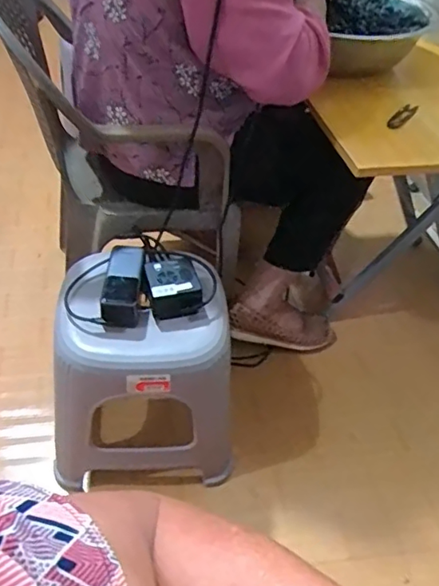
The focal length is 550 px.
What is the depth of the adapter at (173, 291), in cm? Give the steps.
Endpoints: (172, 254), (172, 318)
Physical span ≈ 9.8 cm
Span in pixels = 318 - 254 = 64 px
Depth = focal length * physical span / span in pixels = 550 * 9.8 / 64 = 84.2 cm
